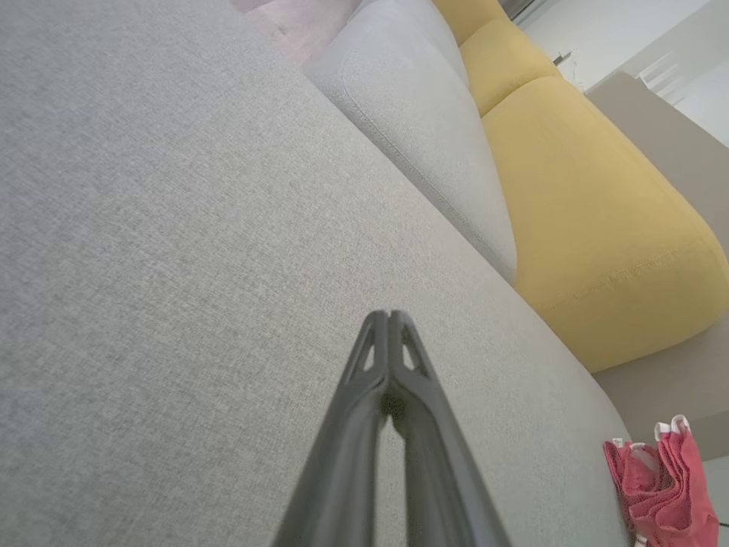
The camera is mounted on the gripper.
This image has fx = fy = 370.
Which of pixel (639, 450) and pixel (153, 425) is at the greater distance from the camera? Pixel (639, 450).
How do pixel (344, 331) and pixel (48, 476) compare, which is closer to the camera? Pixel (48, 476).
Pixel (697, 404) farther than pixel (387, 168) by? 26.3 centimeters.
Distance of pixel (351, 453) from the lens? 6.2 centimeters.
